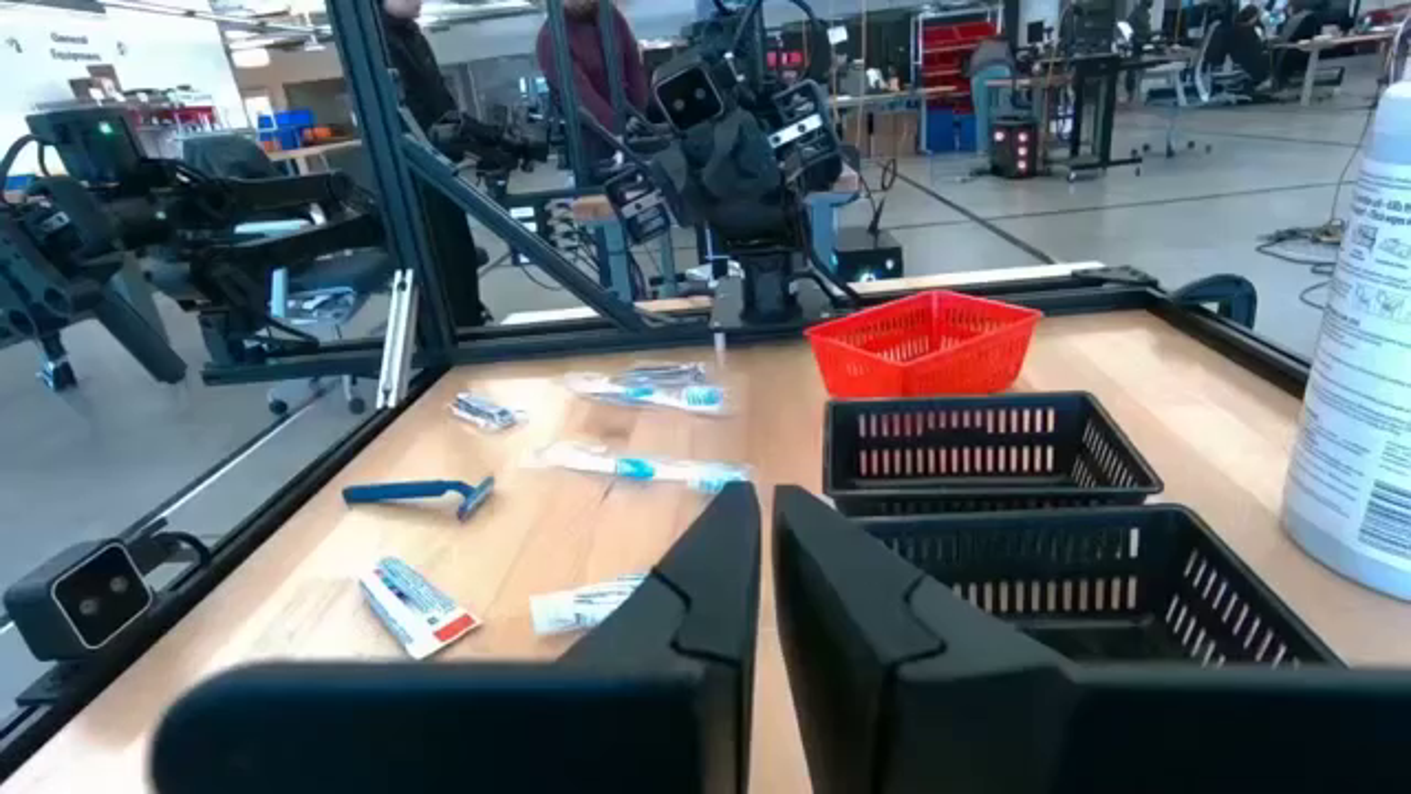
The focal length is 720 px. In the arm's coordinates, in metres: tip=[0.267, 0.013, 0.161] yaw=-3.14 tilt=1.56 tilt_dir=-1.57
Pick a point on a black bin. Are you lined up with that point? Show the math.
Black bin: at (1017, 451)
Going straight down, the gripper lands: below the picture
Offset right in the picture ~ 0.162 m
Offset up in the picture ~ 0.297 m
Picture right, in the arm's axes = (cos(yaw), sin(yaw)) = (cos(-3.14), sin(-3.14)) = (-1.000, -0.002)
Picture up, in the arm's axes = (-sin(yaw), cos(yaw)) = (0.002, -1.000)
Move = offset right * picture right + offset up * picture up = 0.162 * (-1.000, -0.002) + 0.297 * (0.002, -1.000) = (-0.161, -0.297) m
Goal = tip + move = (0.267, 0.013) + (-0.161, -0.297) = (0.106, -0.284) m
Length of the move = sqrt((-0.161)**2 + (-0.297)**2) = 0.338 m
Lined up (within 0.02 m)? 0.338 >= 0.02, so no
